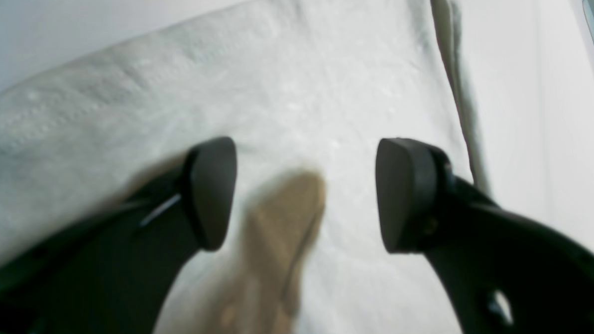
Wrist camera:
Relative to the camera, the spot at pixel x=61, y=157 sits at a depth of 122 millimetres.
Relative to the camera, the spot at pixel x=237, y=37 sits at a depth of 164 millimetres.
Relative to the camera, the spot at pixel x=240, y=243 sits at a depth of 151 millimetres.
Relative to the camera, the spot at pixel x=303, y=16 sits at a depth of 188 millimetres.
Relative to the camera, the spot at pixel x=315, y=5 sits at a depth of 194 millimetres.
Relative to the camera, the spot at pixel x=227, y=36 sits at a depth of 162 millimetres.
